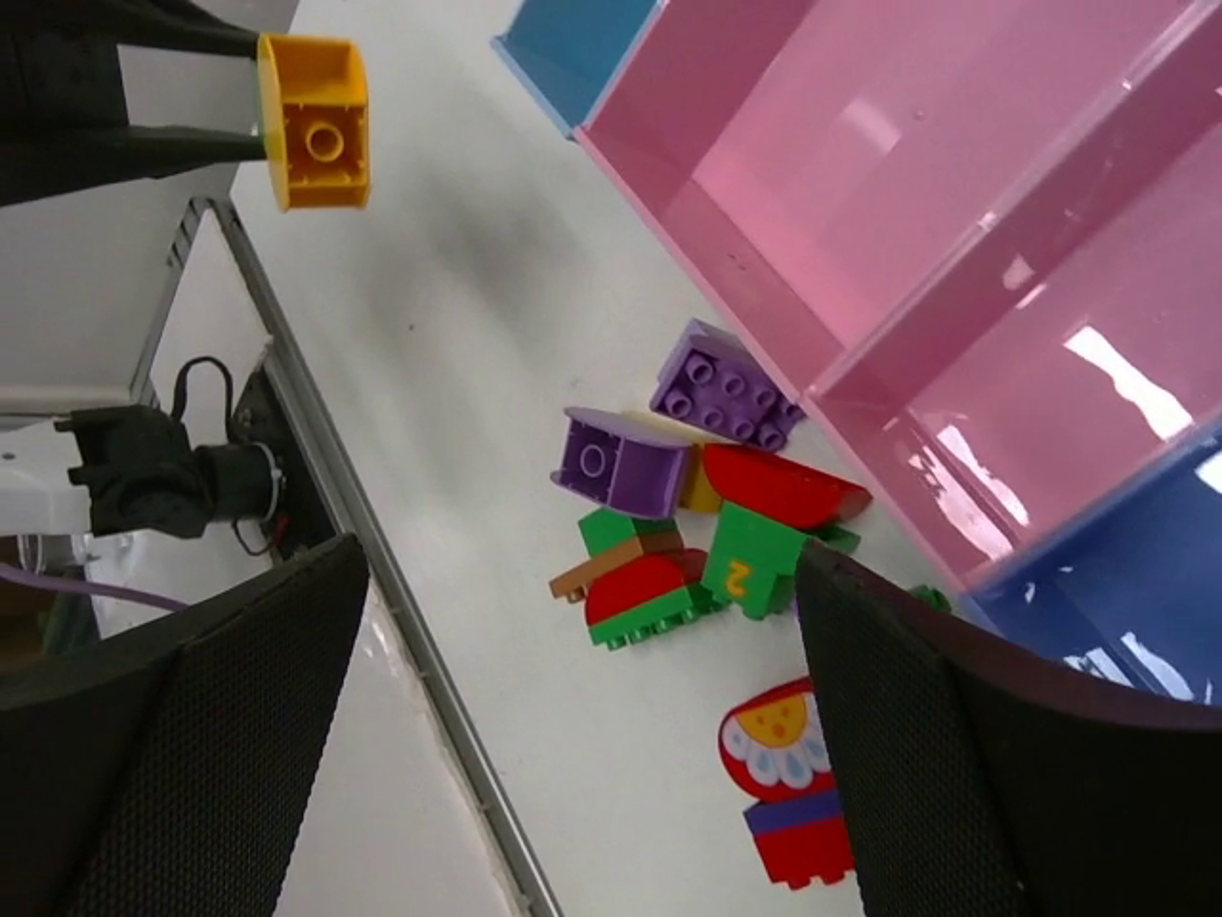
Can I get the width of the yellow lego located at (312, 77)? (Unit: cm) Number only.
3.8
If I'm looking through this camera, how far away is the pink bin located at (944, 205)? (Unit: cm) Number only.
27.3
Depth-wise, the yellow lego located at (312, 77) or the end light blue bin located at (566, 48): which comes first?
yellow lego
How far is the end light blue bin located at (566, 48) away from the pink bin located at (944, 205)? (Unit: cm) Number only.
19.1
